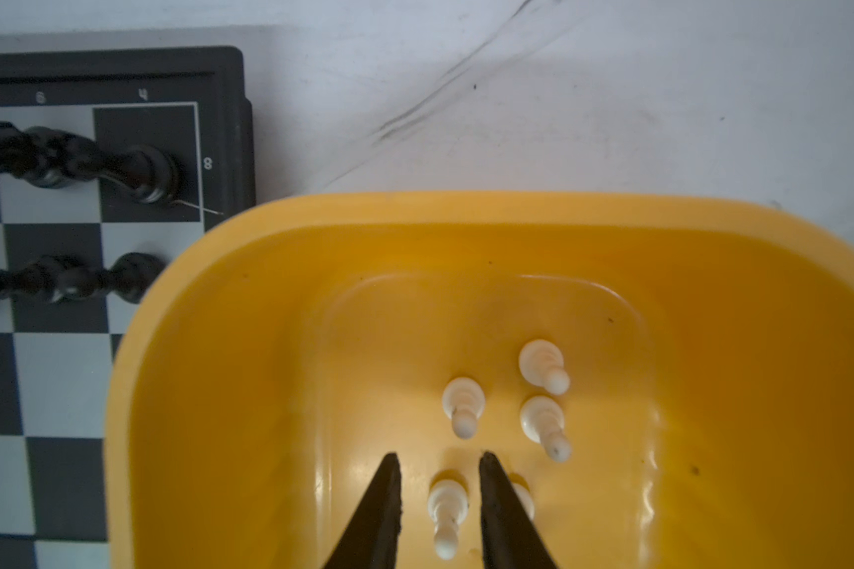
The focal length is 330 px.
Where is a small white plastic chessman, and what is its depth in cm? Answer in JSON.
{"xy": [540, 356], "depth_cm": 11.7}
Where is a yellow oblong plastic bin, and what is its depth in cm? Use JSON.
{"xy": [742, 478], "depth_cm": 9.5}
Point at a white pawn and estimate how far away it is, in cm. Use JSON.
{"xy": [543, 416], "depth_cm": 11.8}
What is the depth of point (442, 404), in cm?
12.7
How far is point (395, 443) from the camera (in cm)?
12.9
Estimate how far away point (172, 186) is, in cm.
10.7
